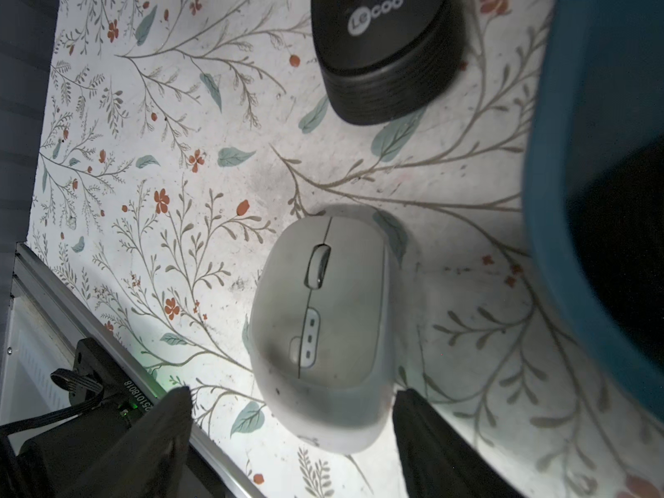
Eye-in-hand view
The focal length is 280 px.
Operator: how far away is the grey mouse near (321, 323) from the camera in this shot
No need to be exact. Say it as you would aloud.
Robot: Eleven centimetres
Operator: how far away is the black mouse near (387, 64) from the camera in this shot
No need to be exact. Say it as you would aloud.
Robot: Eleven centimetres
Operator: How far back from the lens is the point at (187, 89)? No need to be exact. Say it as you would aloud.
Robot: Nineteen centimetres
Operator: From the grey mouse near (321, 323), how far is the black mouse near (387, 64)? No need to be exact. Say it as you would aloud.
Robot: Nine centimetres
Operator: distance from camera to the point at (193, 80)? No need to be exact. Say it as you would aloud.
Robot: Nineteen centimetres
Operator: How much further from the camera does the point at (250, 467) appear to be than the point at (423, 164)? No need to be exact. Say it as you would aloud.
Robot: Four centimetres
